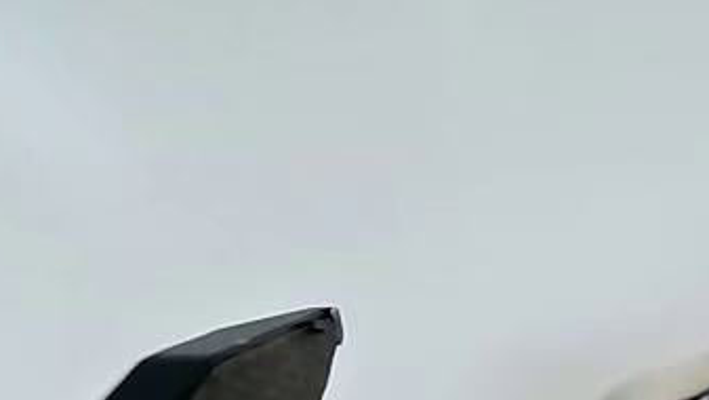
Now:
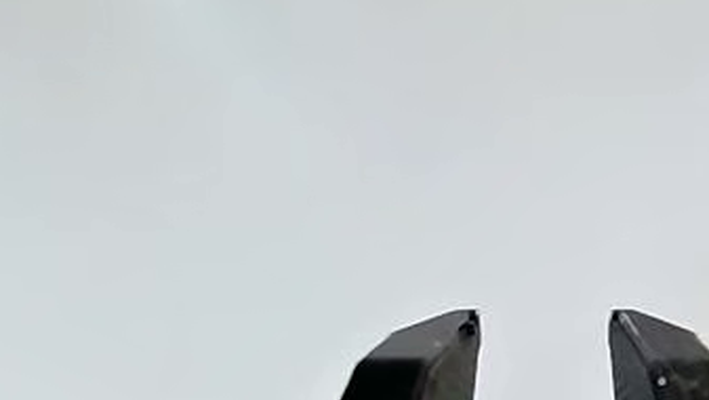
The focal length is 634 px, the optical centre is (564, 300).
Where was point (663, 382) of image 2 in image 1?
on the gripper
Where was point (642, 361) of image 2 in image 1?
on the gripper
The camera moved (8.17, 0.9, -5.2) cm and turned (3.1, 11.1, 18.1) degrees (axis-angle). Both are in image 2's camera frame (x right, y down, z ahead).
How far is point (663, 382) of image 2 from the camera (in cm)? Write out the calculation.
In image 1: it moves with the camera, so can't triangulate
Estimated depth ~ 7.0 cm
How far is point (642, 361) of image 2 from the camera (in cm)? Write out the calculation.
In image 1: it moves with the camera, so can't triangulate
Estimated depth ~ 7.5 cm
